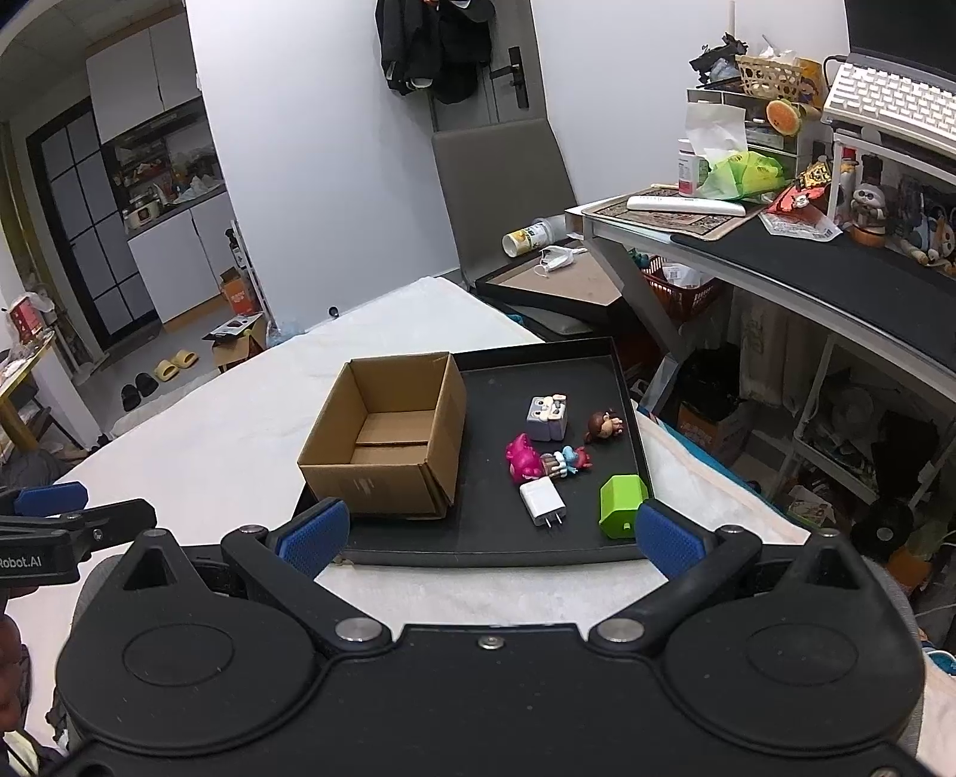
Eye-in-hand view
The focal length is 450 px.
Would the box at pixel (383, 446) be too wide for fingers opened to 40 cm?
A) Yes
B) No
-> B) No
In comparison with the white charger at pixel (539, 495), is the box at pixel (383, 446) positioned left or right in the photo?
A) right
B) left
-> B) left
